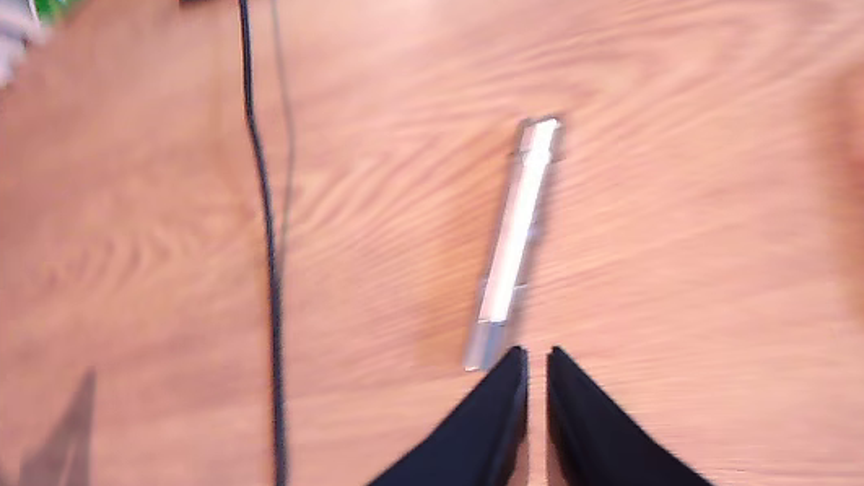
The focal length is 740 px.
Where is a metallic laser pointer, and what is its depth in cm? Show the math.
Pixel: (505, 282)
Edges: (484, 367), (543, 119)
Size in the image = √((543 - 484)² + (367 - 119)²) = 255 px
Actual size ≈ 11.0 cm
Distance from the camera = focal length × actual size / size in the image = 740 × 11.0 / 255 = 31.9 cm
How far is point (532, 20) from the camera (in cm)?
34.4
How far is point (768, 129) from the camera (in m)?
0.278
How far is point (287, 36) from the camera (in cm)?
43.2
